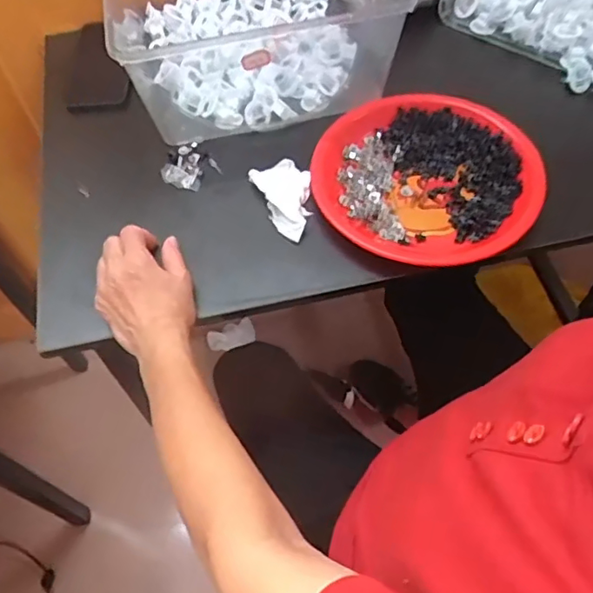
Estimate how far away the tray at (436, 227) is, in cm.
59.9
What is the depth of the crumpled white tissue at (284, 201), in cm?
60.9
